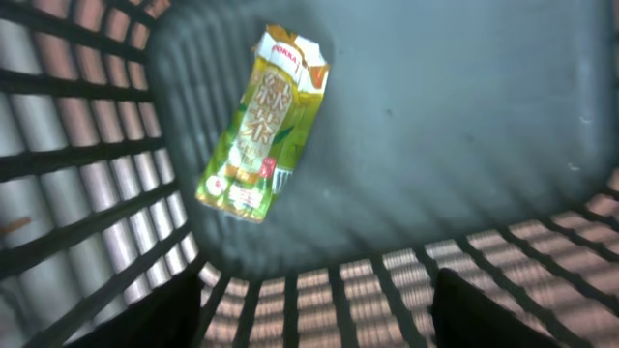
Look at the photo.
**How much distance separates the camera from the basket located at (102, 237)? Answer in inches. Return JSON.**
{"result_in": 6.4}

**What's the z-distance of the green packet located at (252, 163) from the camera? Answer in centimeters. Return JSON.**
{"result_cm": 22.1}

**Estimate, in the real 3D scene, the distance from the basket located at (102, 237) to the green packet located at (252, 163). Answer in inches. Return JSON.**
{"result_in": 3.9}

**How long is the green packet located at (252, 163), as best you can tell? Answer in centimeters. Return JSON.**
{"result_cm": 13.6}

